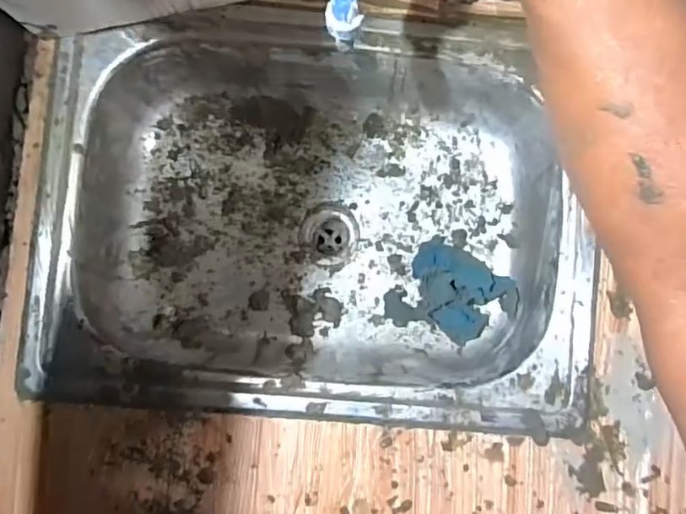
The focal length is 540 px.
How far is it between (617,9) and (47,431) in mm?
553

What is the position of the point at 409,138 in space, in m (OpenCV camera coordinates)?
(0.084, -0.144, 0.671)

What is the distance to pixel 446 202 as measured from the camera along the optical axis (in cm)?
66.4

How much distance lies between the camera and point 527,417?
50.9 cm

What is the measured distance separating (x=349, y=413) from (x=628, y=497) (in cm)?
27.9

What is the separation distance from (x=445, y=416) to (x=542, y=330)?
0.13 meters

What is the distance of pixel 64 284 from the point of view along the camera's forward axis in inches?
21.14

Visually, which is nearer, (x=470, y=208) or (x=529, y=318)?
(x=529, y=318)

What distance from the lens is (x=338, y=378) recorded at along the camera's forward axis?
531 mm

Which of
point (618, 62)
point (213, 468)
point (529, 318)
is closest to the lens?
point (618, 62)

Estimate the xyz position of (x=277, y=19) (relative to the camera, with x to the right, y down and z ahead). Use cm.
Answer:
(-6.4, -23.6, 55.7)

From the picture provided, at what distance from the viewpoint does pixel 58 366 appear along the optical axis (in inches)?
20.70

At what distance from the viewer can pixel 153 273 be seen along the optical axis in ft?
2.14

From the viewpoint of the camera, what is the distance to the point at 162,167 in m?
0.67

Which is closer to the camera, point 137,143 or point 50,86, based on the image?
point 50,86

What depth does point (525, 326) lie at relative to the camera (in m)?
0.58

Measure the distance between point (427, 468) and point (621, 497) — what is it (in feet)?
0.62

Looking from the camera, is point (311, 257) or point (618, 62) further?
point (311, 257)

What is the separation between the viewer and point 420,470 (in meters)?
0.51

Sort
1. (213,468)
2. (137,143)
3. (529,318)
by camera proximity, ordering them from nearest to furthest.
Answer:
(213,468) → (529,318) → (137,143)

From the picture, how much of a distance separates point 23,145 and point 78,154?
1.94 inches

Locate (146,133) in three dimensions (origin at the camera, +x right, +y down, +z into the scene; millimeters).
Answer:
(-225, -141, 650)

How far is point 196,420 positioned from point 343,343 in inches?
7.82
